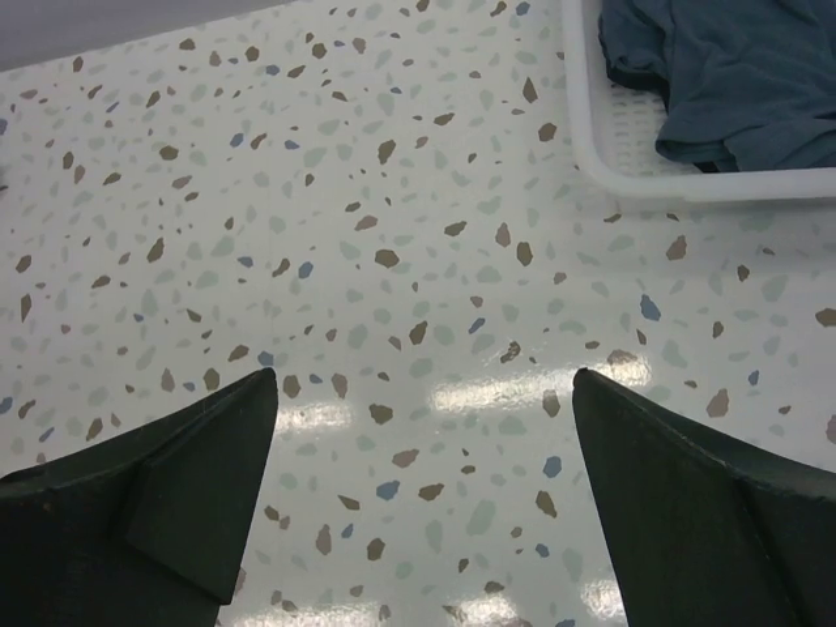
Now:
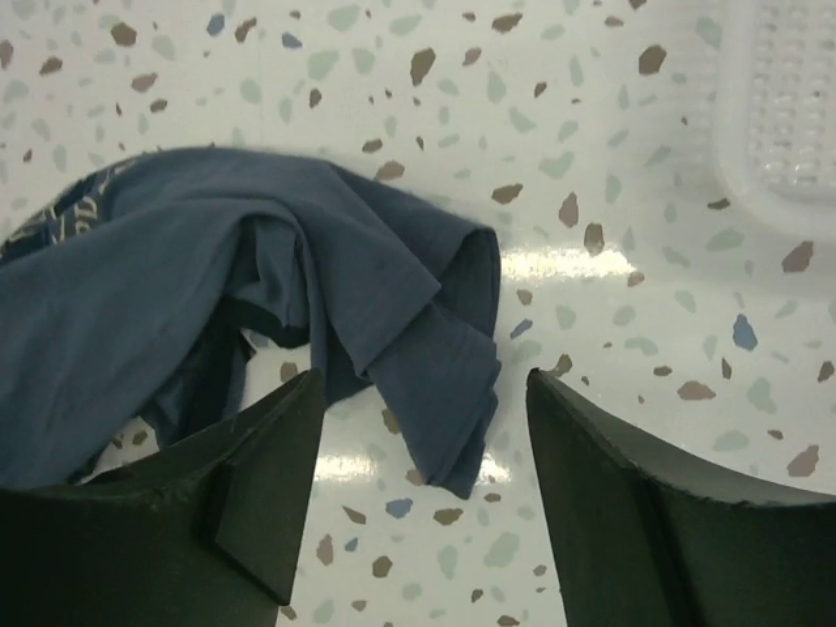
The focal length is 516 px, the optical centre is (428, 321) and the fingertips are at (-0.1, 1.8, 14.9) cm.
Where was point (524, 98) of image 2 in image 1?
[461, 164]
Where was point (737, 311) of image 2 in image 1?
[640, 292]
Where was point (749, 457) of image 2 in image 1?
[674, 406]
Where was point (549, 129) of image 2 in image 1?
[481, 183]
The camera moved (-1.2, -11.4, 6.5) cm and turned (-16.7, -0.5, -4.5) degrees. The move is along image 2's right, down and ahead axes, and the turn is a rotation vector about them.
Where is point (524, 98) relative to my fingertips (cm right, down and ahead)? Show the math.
In image 1: (461, 164)
Lens distortion: small
Corrected for the turn = (461, 164) rotated by (16.7, 0.5, 4.5) degrees = (491, -18)
Parallax in y = -18 - 98 = -116 px
Pixels from centre = -18 - 321 = -339 px
Depth = (focal length · move down - pixels from centre · move ahead) / parallax = (516 · (-11.4) - (-339) · 6.5) / (-116) = (-5882.4 - (-2203.5)) / (-116) = -3678.9 / (-116) = 31.7 cm
Right of the camera = (x - centre x) · depth / focal length = (524 - 428) · 31.7 / 516 = 5.9 cm
Down from the camera = (y - centre y) · depth / focal length = (98 - 321) · 31.7 / 516 = -13.7 cm
From the fingertips = (right, down, depth) - fingertips = (5.9, -13.7, 31.7) - (-0.1, 1.8, 14.9) = (6.0, -15.5, 16.8) cm
Between the fingers? no
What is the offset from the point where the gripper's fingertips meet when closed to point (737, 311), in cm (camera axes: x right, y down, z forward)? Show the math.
In image 1: (640, 292)
Lens distortion: small
Corrected for the turn = (640, 292) rotated by (16.7, 0.5, 4.5) degrees = (665, 152)
Parallax in y = 152 - 311 = -159 px
Pixels from centre = 152 - 321 = -169 px
Depth = (focal length · move down - pixels from centre · move ahead) / parallax = (516 · (-11.4) - (-169) · 6.5) / (-159) = (-5882.4 - (-1098.5)) / (-159) = -4783.9 / (-159) = 30.1 cm
Right of the camera ≈ 18.3 cm
Down from the camera ≈ -0.6 cm
From the fingertips = (right, down, depth) - fingertips = (18.3, -0.6, 30.1) - (-0.1, 1.8, 14.9) = (18.4, -2.4, 15.2) cm
Between the fingers? no
